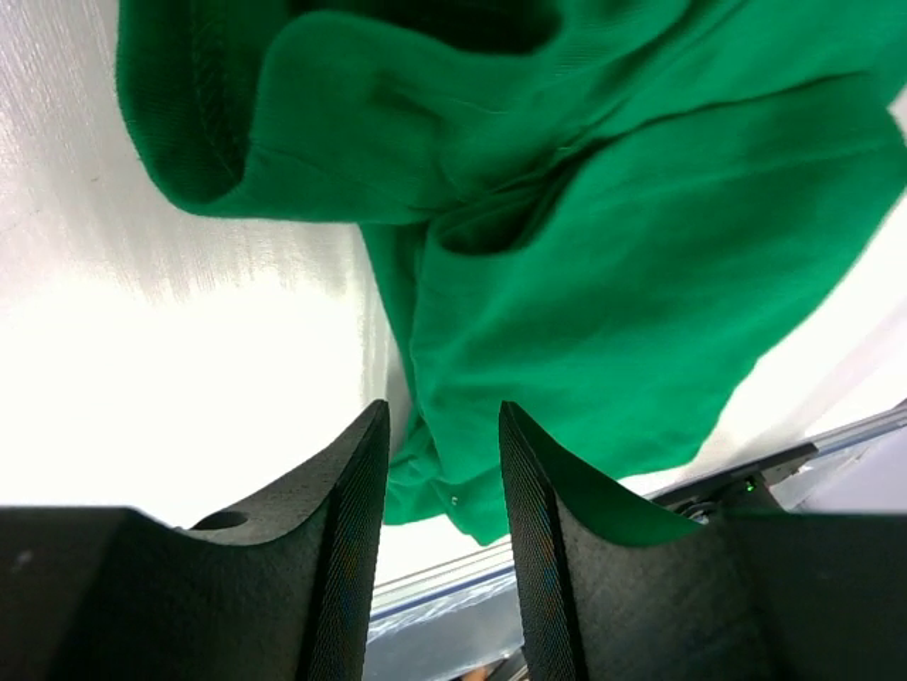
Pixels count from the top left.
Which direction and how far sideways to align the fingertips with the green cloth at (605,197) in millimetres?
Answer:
right 44
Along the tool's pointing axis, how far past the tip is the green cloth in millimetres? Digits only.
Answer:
43
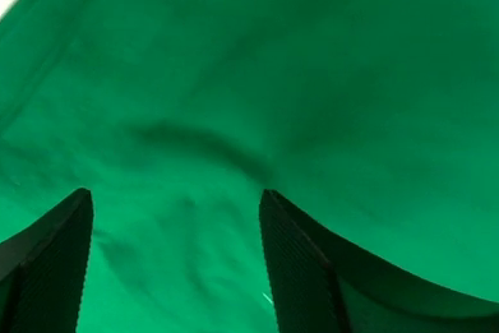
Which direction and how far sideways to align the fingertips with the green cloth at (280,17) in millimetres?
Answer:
right 29
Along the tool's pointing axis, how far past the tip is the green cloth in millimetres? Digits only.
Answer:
30
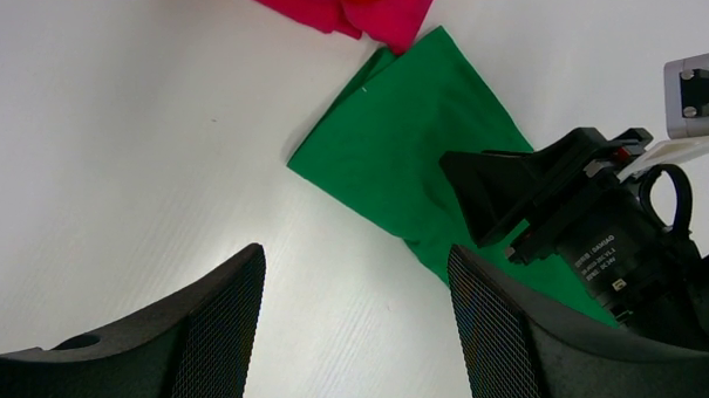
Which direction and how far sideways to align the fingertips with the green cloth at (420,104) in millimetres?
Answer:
right 51
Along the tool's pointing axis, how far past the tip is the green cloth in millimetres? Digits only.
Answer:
229
